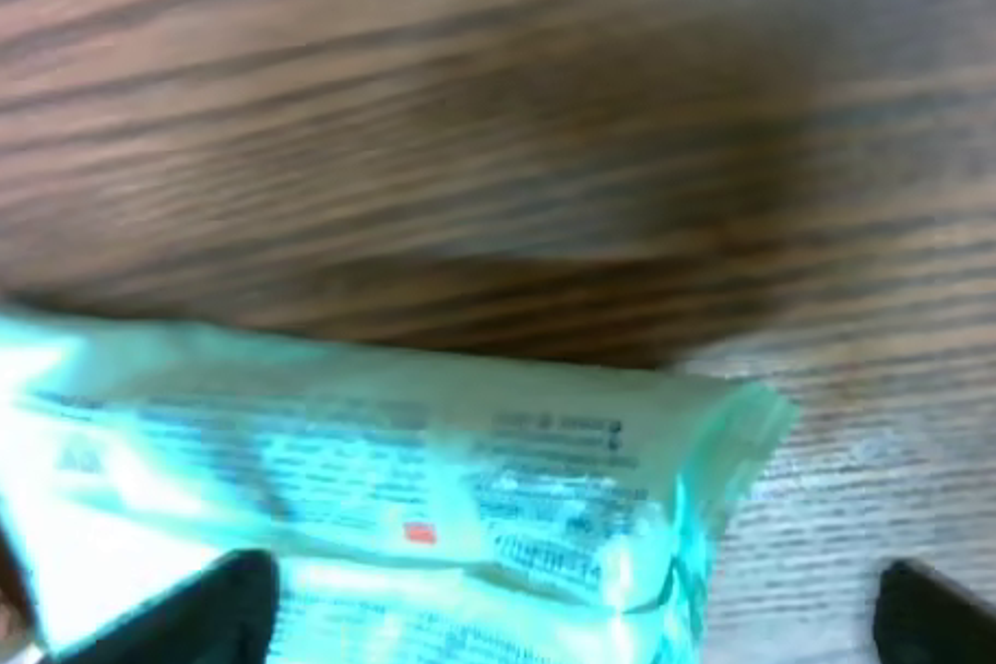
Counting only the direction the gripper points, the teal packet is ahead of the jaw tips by 0.7 cm.
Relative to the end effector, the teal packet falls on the left.
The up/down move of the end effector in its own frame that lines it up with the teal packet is 0.7 cm up.
